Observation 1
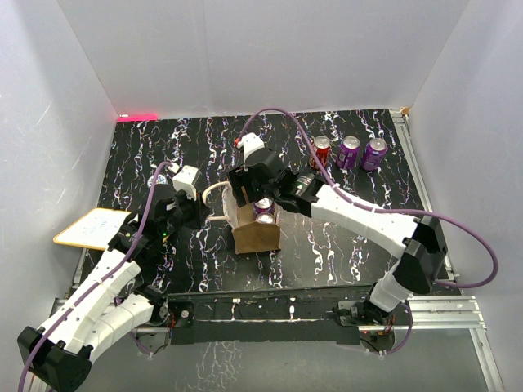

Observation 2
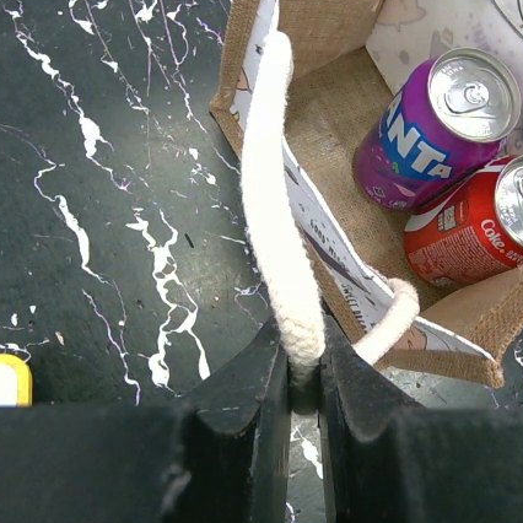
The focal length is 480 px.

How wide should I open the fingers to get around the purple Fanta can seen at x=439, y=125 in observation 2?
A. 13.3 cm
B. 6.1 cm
B.

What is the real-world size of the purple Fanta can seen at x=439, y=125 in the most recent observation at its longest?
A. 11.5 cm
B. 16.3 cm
A.

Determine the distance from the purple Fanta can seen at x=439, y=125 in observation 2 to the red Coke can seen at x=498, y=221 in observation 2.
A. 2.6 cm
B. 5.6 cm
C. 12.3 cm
B.

